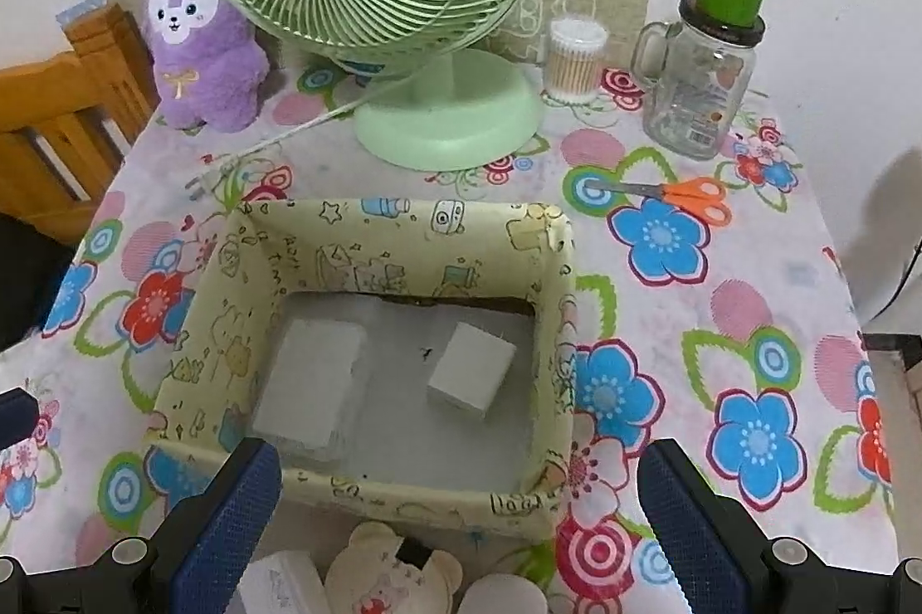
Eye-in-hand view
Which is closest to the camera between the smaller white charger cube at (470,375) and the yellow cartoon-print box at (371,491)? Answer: the yellow cartoon-print box
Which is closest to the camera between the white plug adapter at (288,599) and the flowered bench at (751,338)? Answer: the white plug adapter
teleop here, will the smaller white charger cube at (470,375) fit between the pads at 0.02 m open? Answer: no
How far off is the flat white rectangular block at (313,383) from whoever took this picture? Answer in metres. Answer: 0.283 m
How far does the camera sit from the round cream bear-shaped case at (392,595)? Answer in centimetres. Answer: 24.9 cm
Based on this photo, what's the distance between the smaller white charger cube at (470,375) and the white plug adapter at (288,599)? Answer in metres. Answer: 0.162 m
